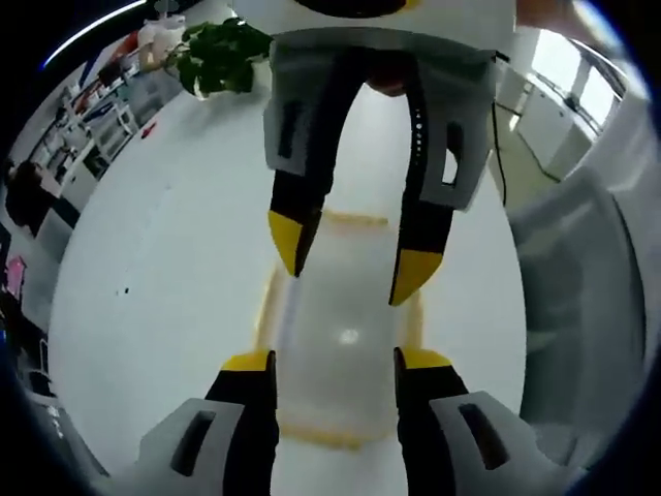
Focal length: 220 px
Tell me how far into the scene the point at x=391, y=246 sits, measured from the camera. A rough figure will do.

253 mm.

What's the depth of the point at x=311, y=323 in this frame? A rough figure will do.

216 mm.

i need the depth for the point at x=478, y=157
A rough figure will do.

68 mm.

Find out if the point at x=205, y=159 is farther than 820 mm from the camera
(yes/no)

No.

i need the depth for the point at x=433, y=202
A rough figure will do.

84 mm.

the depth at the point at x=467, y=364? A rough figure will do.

185 mm.

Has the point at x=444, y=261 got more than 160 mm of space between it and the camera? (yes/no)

Yes.

